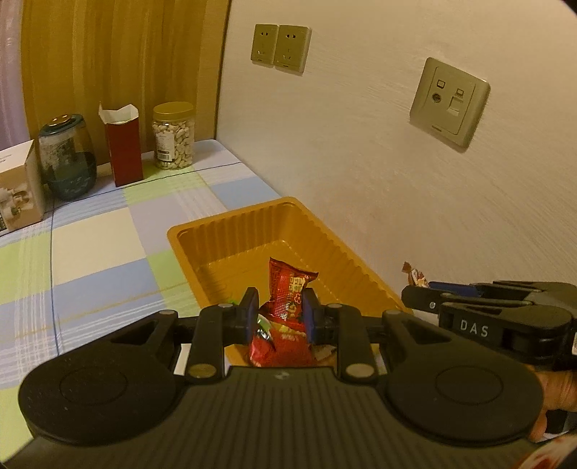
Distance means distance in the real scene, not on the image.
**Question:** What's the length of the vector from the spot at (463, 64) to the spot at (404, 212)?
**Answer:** 21.6 cm

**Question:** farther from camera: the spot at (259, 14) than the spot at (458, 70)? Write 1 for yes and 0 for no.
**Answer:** 1

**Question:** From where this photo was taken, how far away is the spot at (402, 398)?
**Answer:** 4.7 cm

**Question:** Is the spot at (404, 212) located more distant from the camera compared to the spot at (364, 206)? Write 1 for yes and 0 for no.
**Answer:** 0

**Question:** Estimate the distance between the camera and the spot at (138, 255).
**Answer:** 38.3 cm

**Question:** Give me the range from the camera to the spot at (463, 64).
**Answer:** 21.2 cm

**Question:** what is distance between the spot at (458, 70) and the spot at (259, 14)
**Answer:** 43.3 cm

